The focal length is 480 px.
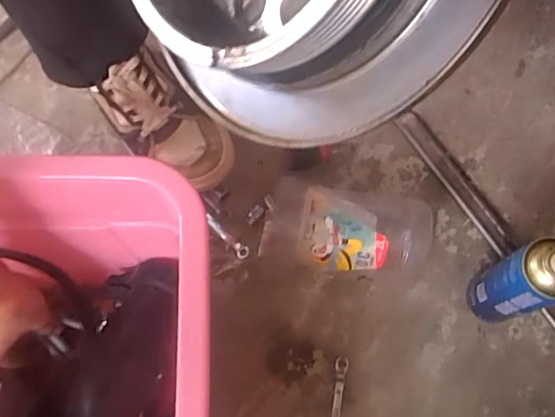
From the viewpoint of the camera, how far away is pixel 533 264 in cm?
45.6

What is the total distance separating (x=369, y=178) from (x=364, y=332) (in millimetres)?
214

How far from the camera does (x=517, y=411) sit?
0.553m

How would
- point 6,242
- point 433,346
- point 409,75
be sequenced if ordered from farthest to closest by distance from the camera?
point 433,346 > point 6,242 > point 409,75

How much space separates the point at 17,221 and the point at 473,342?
0.521 meters

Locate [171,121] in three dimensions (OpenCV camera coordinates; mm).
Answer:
(-132, -104, 626)

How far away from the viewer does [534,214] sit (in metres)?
0.640

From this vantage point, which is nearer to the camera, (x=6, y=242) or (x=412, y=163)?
(x=6, y=242)

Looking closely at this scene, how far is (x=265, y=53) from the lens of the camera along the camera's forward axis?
0.205 meters

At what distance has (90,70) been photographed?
584 millimetres

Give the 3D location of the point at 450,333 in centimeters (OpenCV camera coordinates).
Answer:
(22.0, 16.0, 58.8)

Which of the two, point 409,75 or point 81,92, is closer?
point 409,75

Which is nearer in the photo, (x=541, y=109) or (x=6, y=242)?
(x=6, y=242)

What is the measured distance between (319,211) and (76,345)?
304mm

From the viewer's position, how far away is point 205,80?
0.291 m

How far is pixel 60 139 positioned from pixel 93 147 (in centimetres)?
4.6

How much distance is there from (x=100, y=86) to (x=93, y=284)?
24.8 cm

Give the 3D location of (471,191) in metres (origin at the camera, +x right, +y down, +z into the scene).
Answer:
(0.261, -0.020, 0.644)

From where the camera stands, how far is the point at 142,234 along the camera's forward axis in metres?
0.454

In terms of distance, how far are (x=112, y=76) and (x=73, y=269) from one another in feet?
0.775

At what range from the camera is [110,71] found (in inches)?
23.69

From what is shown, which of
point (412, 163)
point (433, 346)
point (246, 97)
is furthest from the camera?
point (412, 163)

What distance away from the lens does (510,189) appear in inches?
25.79
